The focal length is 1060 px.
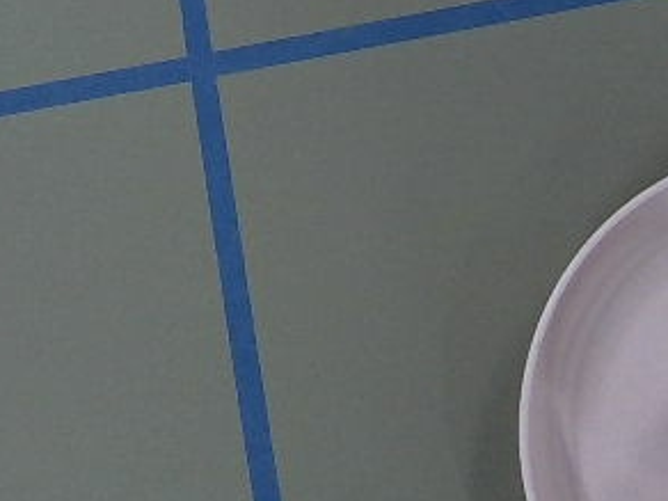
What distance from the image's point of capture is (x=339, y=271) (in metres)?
0.406

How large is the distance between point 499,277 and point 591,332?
3.9 centimetres

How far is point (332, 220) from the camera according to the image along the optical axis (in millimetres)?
408

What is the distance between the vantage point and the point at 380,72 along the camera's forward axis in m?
0.409

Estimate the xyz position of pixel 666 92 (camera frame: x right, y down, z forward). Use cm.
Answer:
(12.7, -6.0, 39.5)

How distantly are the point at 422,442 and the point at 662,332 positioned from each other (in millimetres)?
97

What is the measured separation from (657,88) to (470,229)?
90 mm

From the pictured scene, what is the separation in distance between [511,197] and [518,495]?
10.9cm

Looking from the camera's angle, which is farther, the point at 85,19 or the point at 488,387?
the point at 85,19

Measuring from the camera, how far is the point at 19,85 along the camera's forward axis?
425 millimetres

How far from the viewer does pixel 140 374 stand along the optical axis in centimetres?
41.3

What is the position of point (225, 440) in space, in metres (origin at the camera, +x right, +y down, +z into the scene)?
(-0.040, 0.070, 0.408)

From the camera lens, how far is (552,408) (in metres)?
0.381

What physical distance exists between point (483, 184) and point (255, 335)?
104mm

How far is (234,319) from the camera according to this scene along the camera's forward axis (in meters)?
0.410

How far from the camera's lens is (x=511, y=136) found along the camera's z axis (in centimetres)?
40.1

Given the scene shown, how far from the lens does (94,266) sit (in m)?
0.417

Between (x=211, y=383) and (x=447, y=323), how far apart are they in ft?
0.300

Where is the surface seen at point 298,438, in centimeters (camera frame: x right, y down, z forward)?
(-1.3, 6.9, 40.5)
